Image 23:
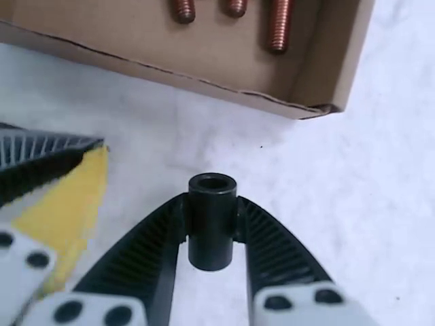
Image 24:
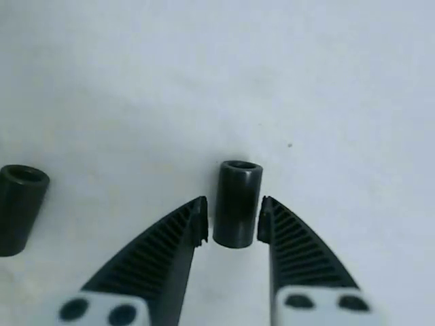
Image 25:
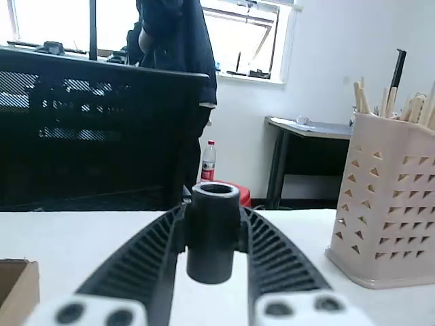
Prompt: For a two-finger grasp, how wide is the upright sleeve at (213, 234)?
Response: 0.02 meters.

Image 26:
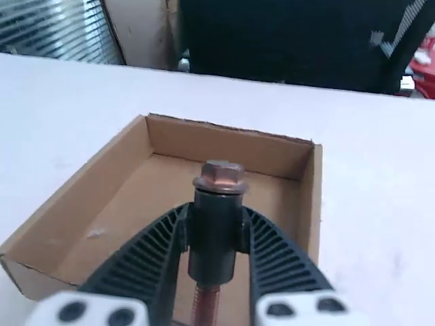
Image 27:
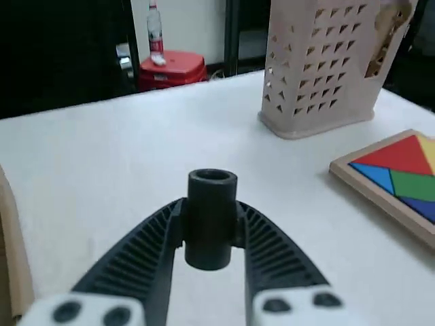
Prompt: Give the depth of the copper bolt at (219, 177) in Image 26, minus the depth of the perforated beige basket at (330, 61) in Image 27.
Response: -0.18 meters.

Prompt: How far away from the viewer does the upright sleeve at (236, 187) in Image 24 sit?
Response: 0.12 meters.

